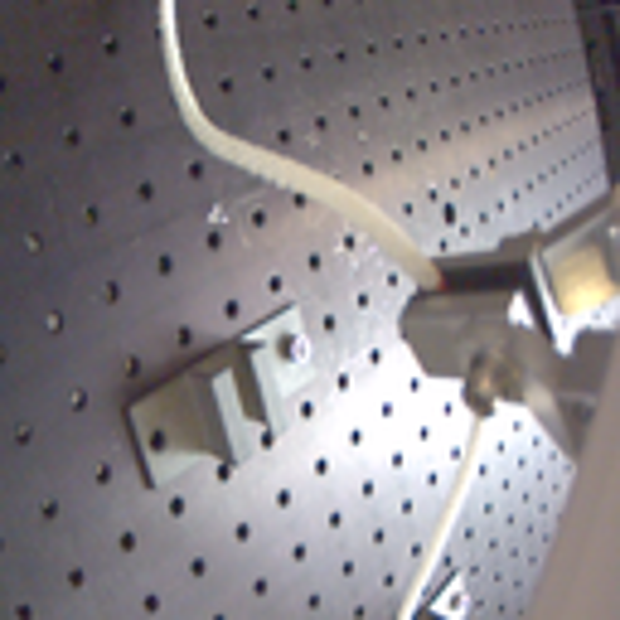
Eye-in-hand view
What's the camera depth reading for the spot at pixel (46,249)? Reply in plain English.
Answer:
18.2 centimetres.
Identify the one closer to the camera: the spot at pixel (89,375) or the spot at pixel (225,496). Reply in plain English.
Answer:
The spot at pixel (89,375) sits closer.
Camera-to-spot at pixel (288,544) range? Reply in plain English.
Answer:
25.0 centimetres.
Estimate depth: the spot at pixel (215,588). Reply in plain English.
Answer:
Close to 22.5 centimetres.
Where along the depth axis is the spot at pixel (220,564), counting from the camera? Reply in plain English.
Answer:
The depth is 22.7 centimetres.
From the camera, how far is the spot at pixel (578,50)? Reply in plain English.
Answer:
Looks like 47.4 centimetres.
